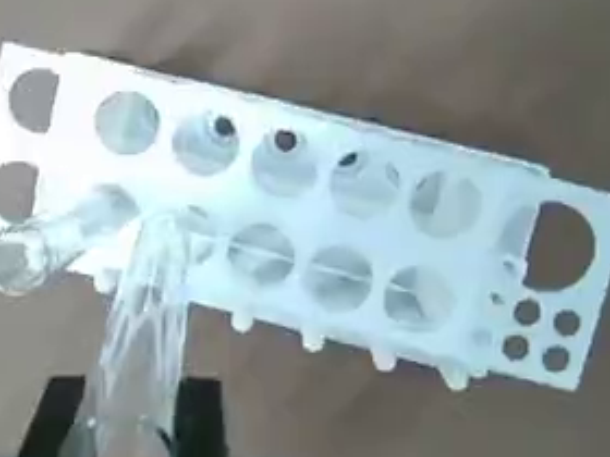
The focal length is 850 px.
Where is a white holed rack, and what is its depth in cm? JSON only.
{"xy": [290, 236], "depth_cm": 29.1}
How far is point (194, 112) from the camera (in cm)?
29.4
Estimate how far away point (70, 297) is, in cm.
40.5
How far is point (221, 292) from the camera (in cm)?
29.6
